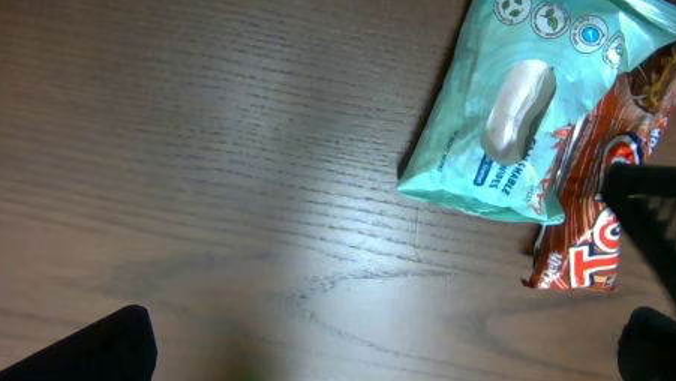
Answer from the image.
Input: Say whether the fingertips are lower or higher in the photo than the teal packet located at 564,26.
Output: lower
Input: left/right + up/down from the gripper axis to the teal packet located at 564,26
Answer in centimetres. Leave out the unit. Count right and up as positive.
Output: [6.6, 3.8]
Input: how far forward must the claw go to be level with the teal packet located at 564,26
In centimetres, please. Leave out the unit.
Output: 11.2
